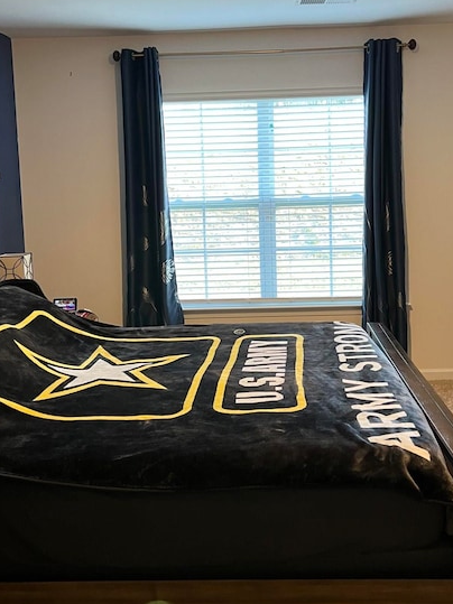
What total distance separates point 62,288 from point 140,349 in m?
1.84

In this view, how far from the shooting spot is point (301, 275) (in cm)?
480

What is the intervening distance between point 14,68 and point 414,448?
3675mm

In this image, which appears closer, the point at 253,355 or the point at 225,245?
the point at 253,355

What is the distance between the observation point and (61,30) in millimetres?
4248

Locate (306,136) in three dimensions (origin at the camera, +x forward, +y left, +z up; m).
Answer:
(4.60, -0.52, 1.09)

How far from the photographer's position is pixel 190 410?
2.26m

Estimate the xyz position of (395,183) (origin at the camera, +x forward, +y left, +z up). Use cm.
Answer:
(446, -106, 75)

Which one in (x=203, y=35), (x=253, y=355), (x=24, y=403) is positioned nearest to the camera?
(x=24, y=403)

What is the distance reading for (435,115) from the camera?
448 centimetres

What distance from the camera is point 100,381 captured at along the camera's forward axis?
8.49 feet

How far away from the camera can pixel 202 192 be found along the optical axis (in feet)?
15.5

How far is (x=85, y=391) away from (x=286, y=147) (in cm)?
270

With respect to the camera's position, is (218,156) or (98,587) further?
(218,156)

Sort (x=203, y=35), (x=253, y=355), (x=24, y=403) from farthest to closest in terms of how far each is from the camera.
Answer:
(x=203, y=35), (x=253, y=355), (x=24, y=403)

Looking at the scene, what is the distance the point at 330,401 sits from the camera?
230cm

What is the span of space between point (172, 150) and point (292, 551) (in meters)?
3.25

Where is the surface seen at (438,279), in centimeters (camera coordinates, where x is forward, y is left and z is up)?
(467, -139, 15)

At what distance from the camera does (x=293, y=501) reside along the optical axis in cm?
191

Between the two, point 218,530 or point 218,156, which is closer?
point 218,530

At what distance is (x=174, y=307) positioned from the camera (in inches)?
183

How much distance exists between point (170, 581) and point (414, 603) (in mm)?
637

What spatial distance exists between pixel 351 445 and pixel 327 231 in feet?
9.65
